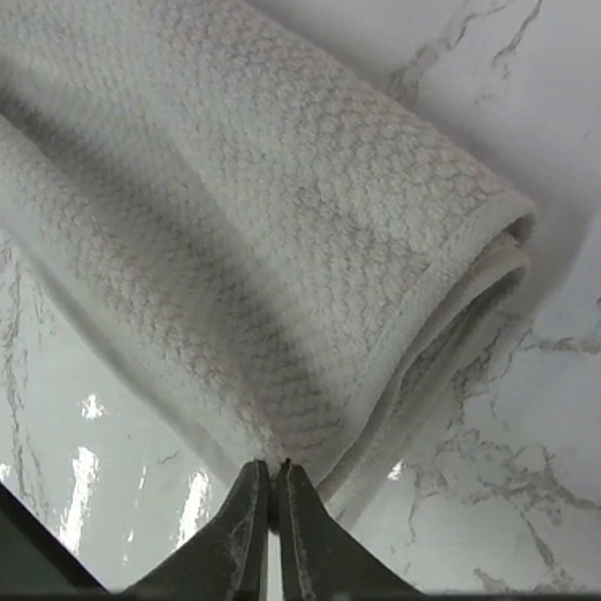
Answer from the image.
[request] How far past the fingertips, in the pointing direction, is the towel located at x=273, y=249? No need to be exact. Don't use digits.
[reply] fifty-eight millimetres
